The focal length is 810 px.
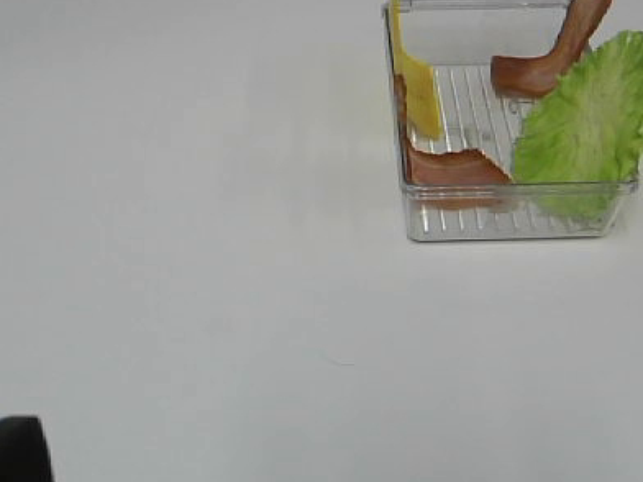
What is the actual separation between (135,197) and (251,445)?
0.187m

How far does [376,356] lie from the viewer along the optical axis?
1.383 feet

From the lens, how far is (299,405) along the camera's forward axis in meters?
0.403

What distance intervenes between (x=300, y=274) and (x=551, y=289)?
14.2 centimetres

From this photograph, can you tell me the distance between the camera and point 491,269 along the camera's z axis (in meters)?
0.460

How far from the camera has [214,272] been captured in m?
0.462

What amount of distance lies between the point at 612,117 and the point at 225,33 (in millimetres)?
296

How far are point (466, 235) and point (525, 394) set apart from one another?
0.353 feet

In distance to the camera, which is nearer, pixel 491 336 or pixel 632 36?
pixel 491 336

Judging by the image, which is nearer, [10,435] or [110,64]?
[10,435]

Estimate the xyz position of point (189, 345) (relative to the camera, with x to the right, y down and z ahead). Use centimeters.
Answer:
(-6.9, 5.5, 43.0)

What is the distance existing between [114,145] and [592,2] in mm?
319

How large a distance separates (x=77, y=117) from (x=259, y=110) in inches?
4.72

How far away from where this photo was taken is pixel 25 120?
55.4 cm

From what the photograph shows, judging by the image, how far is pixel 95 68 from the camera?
1.939 feet

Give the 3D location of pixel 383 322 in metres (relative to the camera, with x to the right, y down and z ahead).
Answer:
(0.033, 0.044, 0.437)

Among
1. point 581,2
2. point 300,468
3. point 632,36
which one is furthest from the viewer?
point 581,2

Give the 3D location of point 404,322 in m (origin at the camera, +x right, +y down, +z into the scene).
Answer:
(0.045, 0.044, 0.436)

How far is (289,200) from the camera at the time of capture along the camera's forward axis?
500 mm

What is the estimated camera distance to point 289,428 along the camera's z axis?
39.5 cm

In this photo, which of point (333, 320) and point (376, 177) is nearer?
point (333, 320)

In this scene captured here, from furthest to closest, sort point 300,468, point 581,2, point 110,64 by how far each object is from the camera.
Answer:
point 110,64 → point 581,2 → point 300,468

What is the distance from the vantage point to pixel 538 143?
20.13 inches
